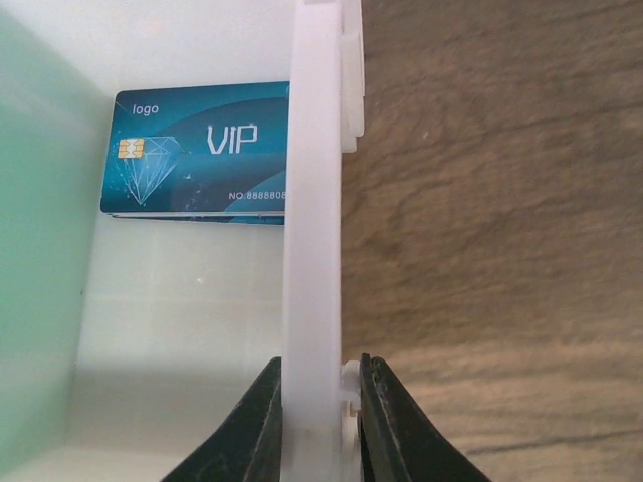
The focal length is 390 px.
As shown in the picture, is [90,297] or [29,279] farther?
[90,297]

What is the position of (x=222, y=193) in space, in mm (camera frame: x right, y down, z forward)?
(-34, -17, 139)

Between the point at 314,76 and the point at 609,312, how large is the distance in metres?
0.129

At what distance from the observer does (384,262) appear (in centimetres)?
15.0

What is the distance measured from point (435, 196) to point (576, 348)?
0.237ft

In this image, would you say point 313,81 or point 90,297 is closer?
point 313,81

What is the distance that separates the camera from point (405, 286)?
0.147m

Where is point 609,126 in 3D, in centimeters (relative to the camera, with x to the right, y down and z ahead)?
(10.6, -4.2, 14.2)

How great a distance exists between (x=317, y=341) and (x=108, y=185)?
0.381ft

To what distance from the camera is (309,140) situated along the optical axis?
0.075 metres

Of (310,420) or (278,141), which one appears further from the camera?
(278,141)

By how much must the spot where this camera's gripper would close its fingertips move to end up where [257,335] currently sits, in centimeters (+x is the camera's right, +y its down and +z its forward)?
(-2.4, 0.0, 4.9)

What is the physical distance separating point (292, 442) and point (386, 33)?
0.513ft

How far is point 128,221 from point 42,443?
8.7cm

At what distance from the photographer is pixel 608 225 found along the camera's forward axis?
13.8cm

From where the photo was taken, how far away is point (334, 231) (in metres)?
0.073

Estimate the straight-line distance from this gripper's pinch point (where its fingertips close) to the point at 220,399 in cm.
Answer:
6.7

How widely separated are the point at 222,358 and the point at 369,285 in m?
0.061

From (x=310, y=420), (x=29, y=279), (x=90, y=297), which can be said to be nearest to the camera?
(x=310, y=420)

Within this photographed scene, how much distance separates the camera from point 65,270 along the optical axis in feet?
0.470

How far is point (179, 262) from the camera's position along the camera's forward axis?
152 mm

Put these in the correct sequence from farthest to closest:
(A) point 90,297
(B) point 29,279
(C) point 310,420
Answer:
1. (A) point 90,297
2. (B) point 29,279
3. (C) point 310,420

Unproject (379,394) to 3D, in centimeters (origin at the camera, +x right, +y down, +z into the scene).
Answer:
(1.1, 2.9, 7.3)

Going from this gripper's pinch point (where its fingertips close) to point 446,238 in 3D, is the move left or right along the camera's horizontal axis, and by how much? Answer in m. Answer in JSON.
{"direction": "right", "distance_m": 0.046}

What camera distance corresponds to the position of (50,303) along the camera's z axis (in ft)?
0.457

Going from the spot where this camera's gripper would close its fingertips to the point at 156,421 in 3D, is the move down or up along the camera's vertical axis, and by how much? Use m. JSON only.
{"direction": "down", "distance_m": 0.034}

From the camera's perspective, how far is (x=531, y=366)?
0.136 m
